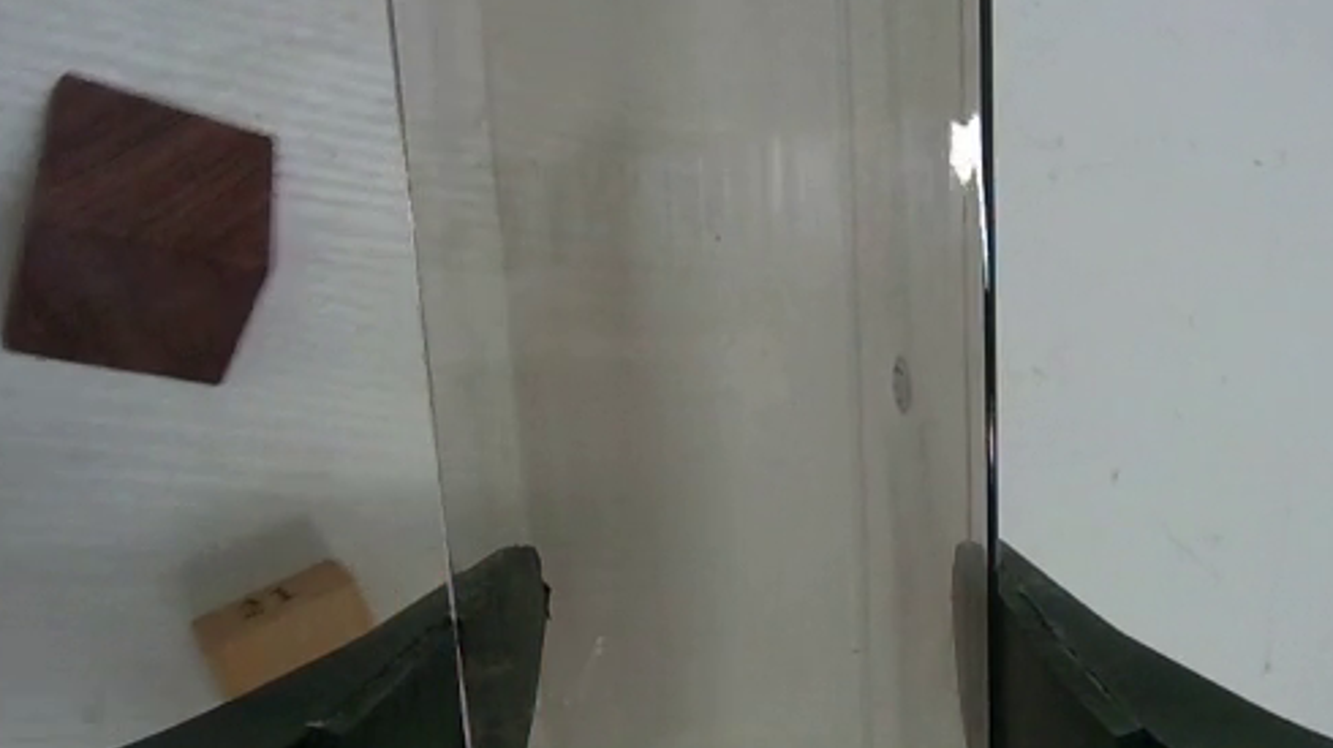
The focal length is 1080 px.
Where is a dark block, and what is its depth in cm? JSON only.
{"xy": [148, 227], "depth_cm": 14.3}
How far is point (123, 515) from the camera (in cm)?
16.3
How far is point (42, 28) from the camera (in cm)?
14.8
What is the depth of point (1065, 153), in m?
0.276
